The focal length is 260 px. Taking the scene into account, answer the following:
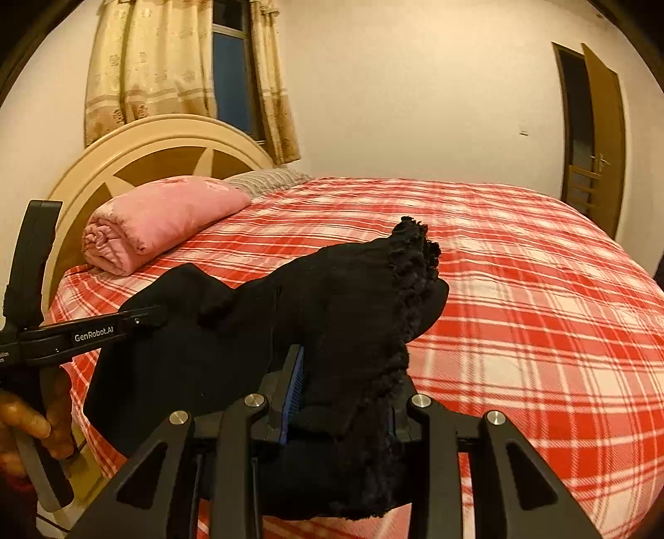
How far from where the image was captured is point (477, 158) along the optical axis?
1.712 metres

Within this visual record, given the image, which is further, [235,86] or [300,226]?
[235,86]

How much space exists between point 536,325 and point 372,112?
6.842ft

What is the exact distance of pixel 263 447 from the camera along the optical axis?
64 mm

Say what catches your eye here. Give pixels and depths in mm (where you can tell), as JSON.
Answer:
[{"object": "cream headboard", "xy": [165, 146], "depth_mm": 914}, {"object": "pants", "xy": [208, 339]}]

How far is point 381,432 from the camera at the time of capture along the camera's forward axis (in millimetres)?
69

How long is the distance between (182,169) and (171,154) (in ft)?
0.378

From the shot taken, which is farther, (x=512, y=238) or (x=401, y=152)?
(x=401, y=152)

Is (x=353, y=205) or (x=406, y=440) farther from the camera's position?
(x=353, y=205)

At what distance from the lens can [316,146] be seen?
1.953m

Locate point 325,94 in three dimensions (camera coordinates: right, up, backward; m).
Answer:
(-0.072, 1.613, -1.710)

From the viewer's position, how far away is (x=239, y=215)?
0.850 m

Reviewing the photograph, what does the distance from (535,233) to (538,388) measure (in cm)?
54.6

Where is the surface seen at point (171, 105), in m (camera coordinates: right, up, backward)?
(-0.866, 0.957, -0.892)

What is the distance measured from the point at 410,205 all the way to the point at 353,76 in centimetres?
168.4

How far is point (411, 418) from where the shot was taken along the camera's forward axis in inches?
2.86

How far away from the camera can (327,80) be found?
1.643 metres

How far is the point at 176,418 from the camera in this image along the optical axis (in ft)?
0.207
